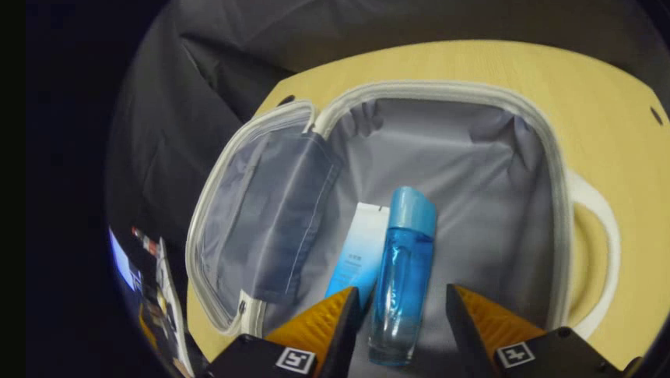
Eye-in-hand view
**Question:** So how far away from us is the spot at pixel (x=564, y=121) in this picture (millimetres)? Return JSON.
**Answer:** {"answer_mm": 224}

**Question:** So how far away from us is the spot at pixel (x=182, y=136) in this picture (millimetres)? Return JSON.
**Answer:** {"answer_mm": 630}

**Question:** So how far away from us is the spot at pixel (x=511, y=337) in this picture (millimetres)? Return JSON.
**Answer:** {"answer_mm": 62}

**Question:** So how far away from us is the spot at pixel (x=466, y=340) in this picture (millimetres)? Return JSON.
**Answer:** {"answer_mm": 72}

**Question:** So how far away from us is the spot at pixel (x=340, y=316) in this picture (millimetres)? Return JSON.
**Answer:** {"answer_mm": 105}

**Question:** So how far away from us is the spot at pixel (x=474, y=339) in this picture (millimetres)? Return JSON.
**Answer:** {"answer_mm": 68}

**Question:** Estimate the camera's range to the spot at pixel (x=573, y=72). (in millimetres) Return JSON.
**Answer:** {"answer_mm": 245}

